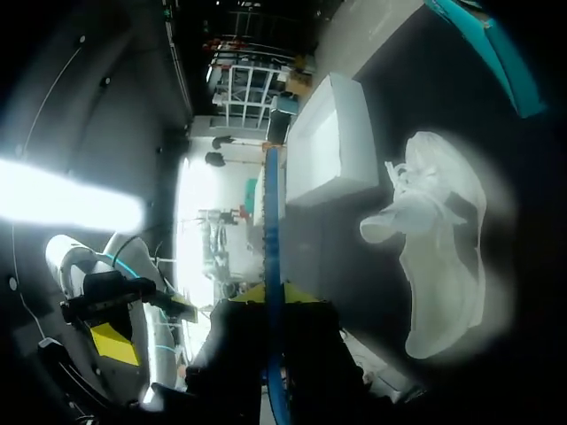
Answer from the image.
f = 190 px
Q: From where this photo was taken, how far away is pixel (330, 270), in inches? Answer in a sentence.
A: From where the picture was taken, pixel (330, 270) is about 21.0 inches away.
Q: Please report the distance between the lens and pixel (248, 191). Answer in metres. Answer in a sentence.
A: In camera coordinates, pixel (248, 191) has a depth of 1.817 metres.
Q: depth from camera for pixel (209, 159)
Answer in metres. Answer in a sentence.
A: Seen from the camera, pixel (209, 159) lies at a depth of 4.244 metres.
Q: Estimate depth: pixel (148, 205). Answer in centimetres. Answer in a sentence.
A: Seen from the camera, pixel (148, 205) lies at a depth of 367.1 centimetres.
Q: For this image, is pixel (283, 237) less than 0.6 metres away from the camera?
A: nope
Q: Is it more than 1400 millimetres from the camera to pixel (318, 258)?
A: nope
